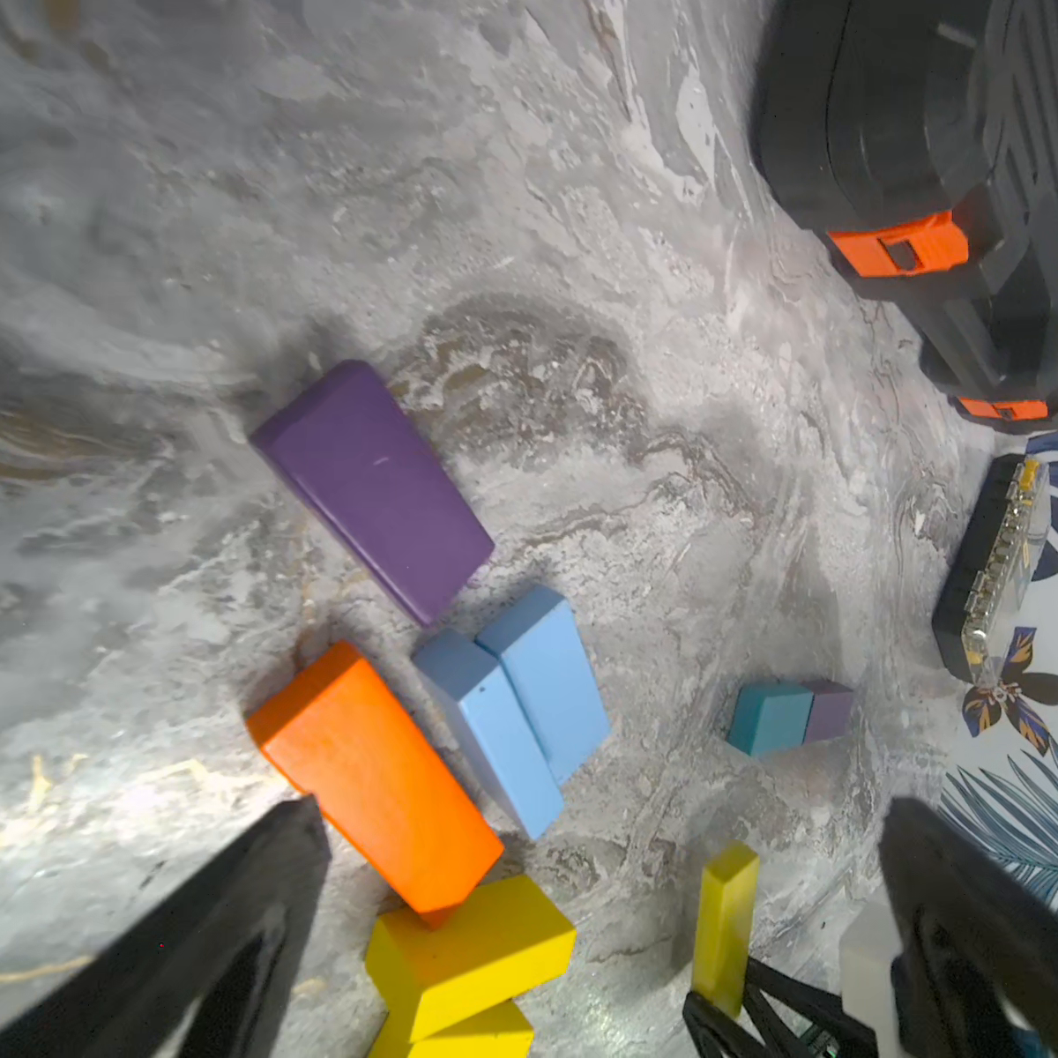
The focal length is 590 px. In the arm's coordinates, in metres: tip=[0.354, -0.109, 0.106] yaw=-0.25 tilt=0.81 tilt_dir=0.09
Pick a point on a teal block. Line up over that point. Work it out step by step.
Teal block: pixel (770, 720)
Where the gripper would land: (359, 641)
Gap right in the image ≈ 0.198 m
Gap up in the image ≈ -0.102 m
Image right, in the arm's axes = (cos(yaw), sin(yaw)) = (cos(-0.25), sin(-0.25)) = (0.969, -0.247)
Image up, in the arm's axes = (-sin(yaw), cos(yaw)) = (0.247, 0.969)
Move = gap right · image right + gap up · image up = 0.198 · (0.969, -0.247) + (-0.102) · (0.247, 0.969) = (0.167, -0.148) m
Target = tip + move = (0.354, -0.109) + (0.167, -0.148) = (0.521, -0.257) m
Distance to move = √(0.167² + (-0.148)²) = 0.223 m
Already lined up (within 0.02 m)? 0.223 ≥ 0.02, so no
